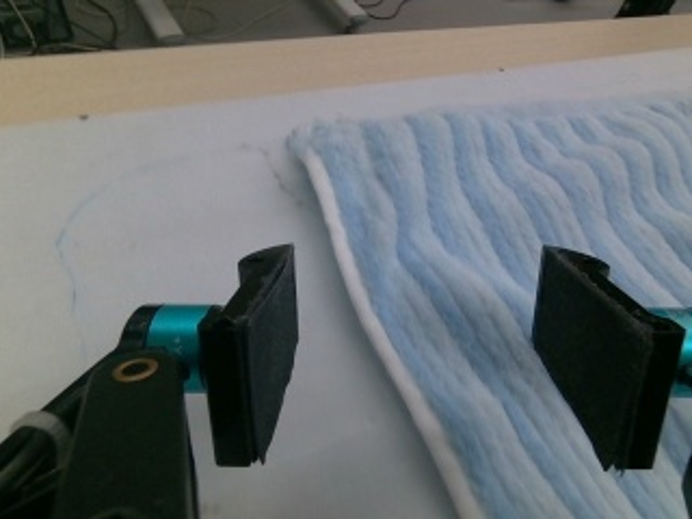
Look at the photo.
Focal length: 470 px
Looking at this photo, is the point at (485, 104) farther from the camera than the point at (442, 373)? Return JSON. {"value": true}
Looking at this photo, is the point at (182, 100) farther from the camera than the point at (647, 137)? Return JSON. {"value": false}
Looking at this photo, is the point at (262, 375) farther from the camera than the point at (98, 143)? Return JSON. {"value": false}
